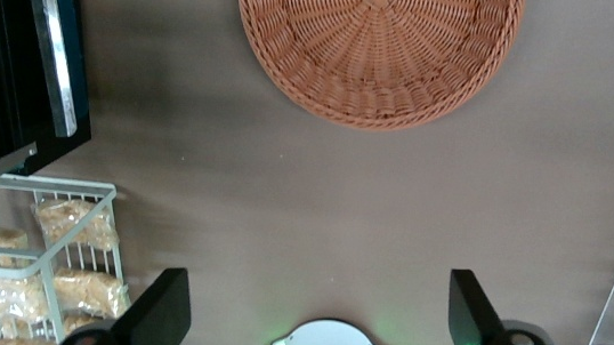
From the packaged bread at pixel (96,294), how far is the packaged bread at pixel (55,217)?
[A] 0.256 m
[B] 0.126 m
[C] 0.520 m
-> [B]
